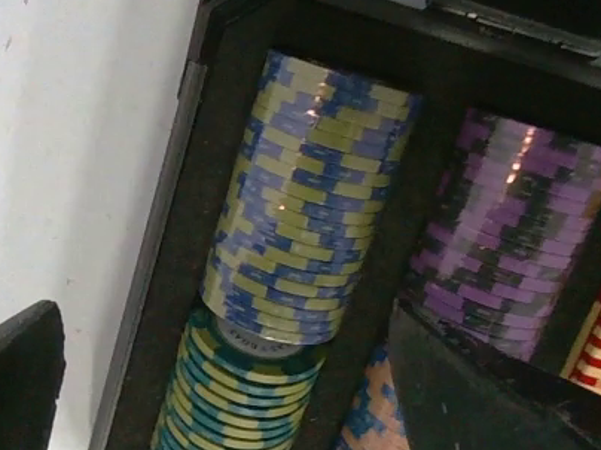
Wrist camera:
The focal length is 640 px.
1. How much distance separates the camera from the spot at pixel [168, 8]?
Around 7.8 inches
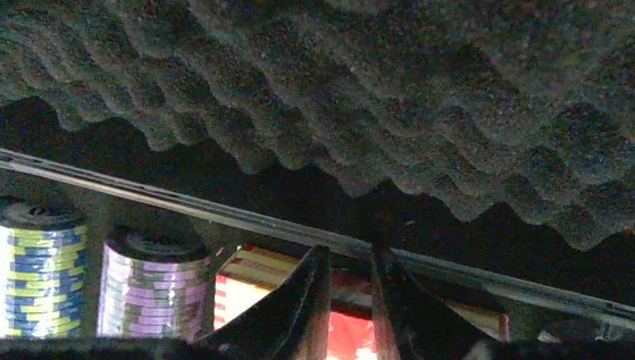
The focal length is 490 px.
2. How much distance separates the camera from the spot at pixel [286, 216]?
Around 6.1 inches
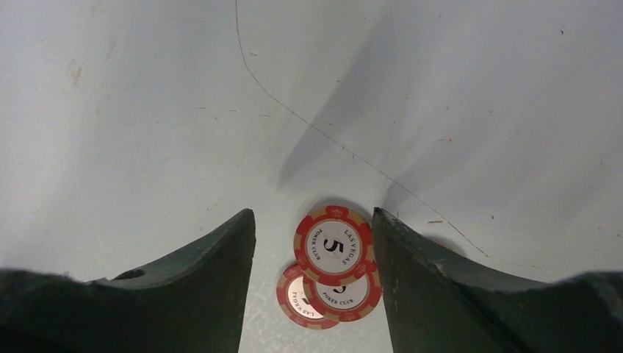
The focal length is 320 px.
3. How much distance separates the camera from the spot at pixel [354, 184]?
Around 5.9 inches
